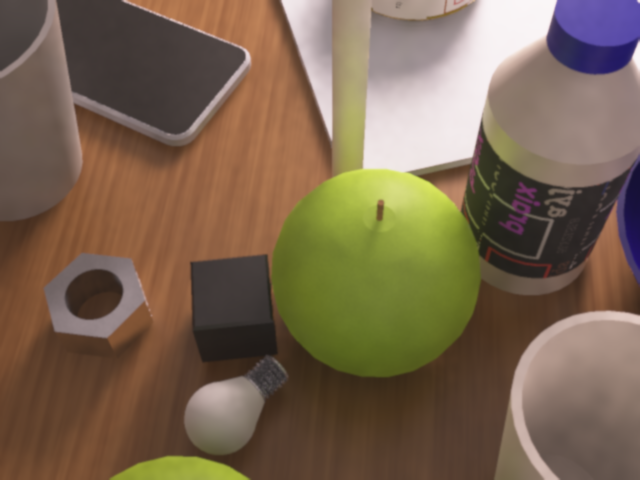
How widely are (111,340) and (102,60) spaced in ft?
0.560

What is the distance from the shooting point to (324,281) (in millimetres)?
306

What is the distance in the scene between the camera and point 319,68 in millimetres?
448

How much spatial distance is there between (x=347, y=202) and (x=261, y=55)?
0.175 meters

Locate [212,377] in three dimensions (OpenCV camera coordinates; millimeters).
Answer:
(-46, 58, 359)

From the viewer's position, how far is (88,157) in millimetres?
424

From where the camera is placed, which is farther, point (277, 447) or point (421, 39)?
point (421, 39)

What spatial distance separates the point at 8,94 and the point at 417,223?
0.545ft

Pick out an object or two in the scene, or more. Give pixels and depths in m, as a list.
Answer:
- bottle [555, 146]: 0.298 m
- nut [90, 284]: 0.374 m

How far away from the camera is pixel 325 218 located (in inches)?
12.35

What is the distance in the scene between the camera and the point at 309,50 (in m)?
0.455

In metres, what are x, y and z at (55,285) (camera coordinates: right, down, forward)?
(-0.113, 0.019, 0.361)

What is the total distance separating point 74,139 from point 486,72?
8.35 inches

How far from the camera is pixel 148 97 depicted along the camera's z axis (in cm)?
43.5

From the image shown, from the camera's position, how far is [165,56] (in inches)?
17.72

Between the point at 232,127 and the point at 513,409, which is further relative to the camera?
the point at 232,127

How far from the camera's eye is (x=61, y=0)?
18.69 inches

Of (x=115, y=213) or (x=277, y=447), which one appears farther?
(x=115, y=213)
